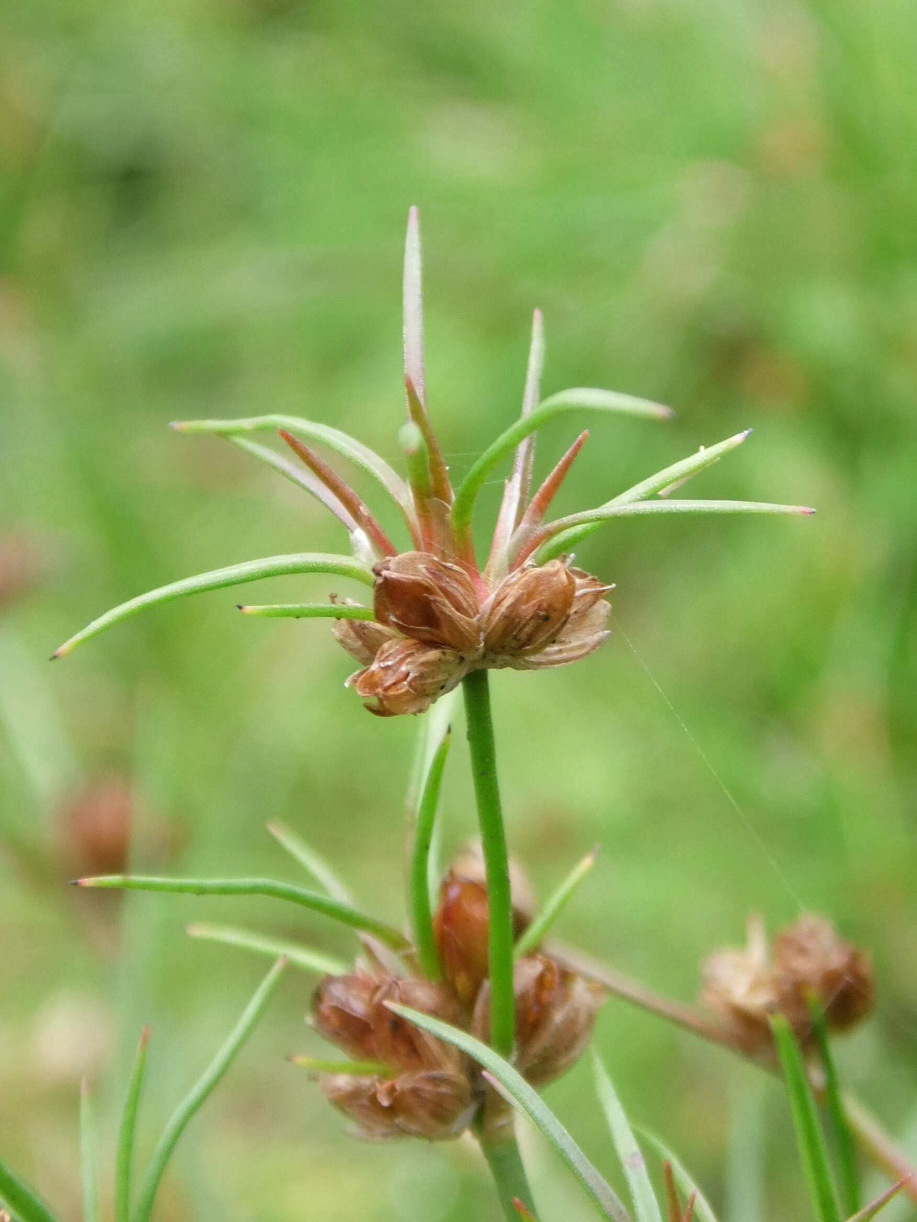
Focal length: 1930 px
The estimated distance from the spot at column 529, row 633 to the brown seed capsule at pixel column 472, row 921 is 13 mm.
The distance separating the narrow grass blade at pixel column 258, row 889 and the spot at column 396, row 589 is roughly 11 mm.
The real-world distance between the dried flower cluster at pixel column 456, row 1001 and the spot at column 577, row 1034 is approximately 5 mm.
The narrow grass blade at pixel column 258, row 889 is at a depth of 66 mm.
